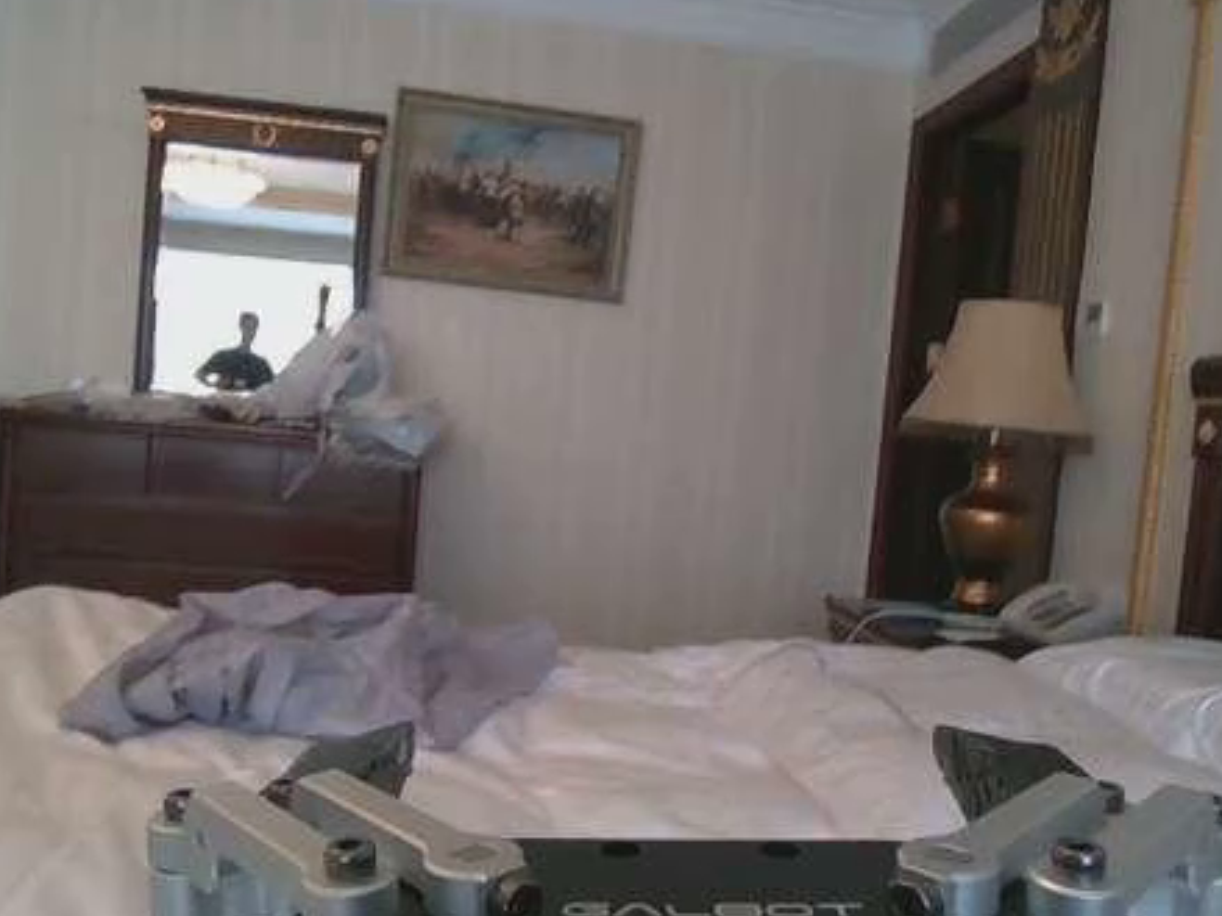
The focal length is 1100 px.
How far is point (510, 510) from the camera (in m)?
3.665
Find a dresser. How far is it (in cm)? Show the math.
Location: (154, 513)
Edges: (1, 496), (415, 524)
Span in the image = √((415 - 1)² + (524 - 496)²) = 415 px
Actual span ≈ 112.4 cm
Depth = focal length · actual span / span in the image = 1100 · 112.4 / 415 = 297.9 cm
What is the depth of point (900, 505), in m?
3.702
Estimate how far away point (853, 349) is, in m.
3.793
